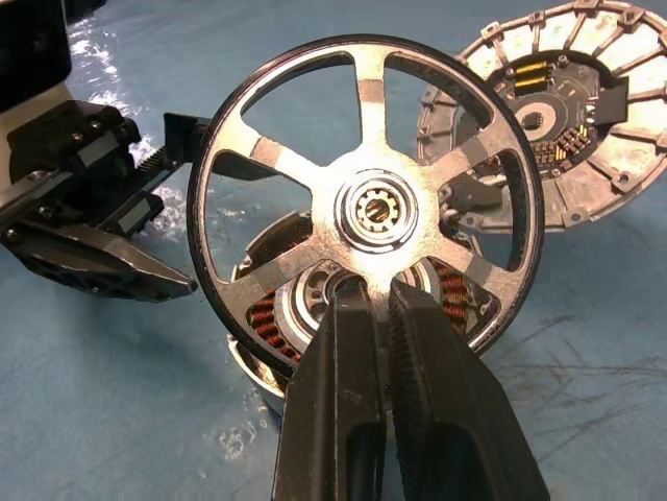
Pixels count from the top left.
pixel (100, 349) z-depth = 0.192 m.
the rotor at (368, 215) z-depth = 0.100 m.
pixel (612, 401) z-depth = 0.138 m.
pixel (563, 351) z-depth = 0.152 m.
